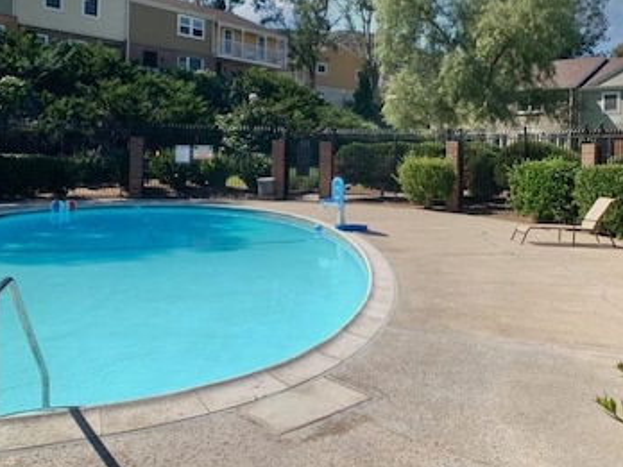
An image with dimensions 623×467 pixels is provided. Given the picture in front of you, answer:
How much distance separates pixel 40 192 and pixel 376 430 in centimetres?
1927

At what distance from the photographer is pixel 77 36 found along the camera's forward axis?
116ft

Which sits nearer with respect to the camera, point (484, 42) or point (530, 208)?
point (530, 208)

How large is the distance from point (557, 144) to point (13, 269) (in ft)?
57.4

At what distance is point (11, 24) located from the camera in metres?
32.6

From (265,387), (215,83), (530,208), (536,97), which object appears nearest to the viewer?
(265,387)

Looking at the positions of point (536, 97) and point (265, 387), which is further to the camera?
point (536, 97)

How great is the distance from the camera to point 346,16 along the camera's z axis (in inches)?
1841

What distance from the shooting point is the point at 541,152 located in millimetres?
21181

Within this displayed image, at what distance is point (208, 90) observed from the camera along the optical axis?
110 feet

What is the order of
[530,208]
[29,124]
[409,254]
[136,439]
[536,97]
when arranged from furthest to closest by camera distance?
[536,97] → [29,124] → [530,208] → [409,254] → [136,439]

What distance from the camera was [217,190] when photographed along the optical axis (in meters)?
23.6

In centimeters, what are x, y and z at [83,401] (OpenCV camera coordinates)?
(-223, 163, 704)

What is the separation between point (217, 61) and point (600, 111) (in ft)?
77.7

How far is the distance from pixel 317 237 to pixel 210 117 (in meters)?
15.2

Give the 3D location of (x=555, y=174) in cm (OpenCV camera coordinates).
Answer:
(587, -141, 1549)

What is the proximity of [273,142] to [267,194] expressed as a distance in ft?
6.17

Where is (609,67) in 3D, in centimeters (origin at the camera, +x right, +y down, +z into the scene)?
(1766, -982, 3729)

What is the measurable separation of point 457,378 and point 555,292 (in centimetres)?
371

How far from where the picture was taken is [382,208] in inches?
776

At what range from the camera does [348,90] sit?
5252cm

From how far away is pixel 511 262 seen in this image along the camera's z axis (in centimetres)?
1099

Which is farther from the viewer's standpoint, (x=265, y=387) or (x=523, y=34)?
(x=523, y=34)
